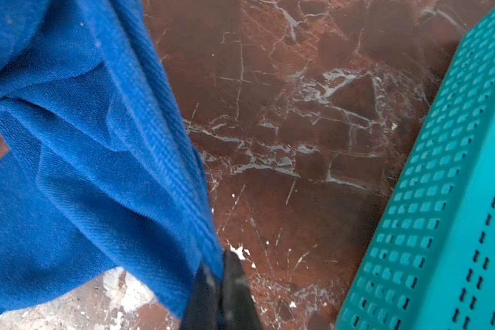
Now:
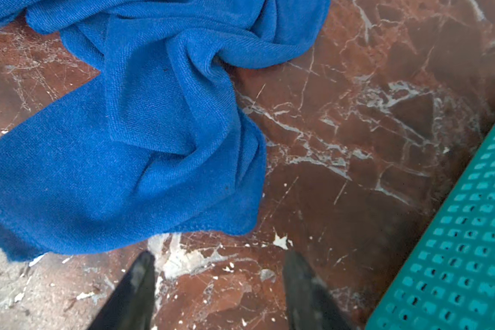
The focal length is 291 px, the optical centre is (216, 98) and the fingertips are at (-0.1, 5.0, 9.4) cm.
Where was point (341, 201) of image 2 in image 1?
[293, 200]
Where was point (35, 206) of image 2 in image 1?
out of view
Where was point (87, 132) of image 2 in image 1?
[26, 187]
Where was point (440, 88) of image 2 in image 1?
[377, 66]
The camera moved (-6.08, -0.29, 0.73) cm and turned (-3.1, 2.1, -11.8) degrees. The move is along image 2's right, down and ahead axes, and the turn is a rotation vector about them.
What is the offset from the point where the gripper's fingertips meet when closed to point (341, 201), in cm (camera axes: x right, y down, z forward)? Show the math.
Same point in image 1: (293, 200)
Lens distortion: small
Without the rotation = (293, 200) rotated by (3.1, -2.1, 11.8) degrees = (260, 194)
Disparity in x = 260 - 341 = -81 px
Pixels from centre = 260 - 216 = 44 px
Depth = (focal length · move right - pixels from centre · move ahead) / disparity = (291 · (-6.08) - 44 · 0.73) / (-81) = (-1769.28 - 32.12) / (-81) = -1801.4 / (-81) = 22.2 cm
Right of the camera ≈ 9.6 cm
Down from the camera ≈ 7.4 cm
Offset = (right, down, depth) - fingertips = (9.6, 7.4, 22.2) - (-0.1, 5.0, 9.4) = (9.7, 2.4, 12.8) cm
Would closing now pinch that exact spot? no
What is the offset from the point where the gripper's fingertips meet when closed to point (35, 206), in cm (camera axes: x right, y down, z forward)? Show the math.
Same point in image 1: out of view, so can't triangulate
Depth ≈ 17.5 cm
Right of the camera ≈ -10.9 cm
Down from the camera ≈ 6.1 cm
Offset = (right, down, depth) - fingertips = (-10.9, 6.1, 17.5) - (-0.1, 5.0, 9.4) = (-10.8, 1.1, 8.1) cm
Would closing now pinch that exact spot? no
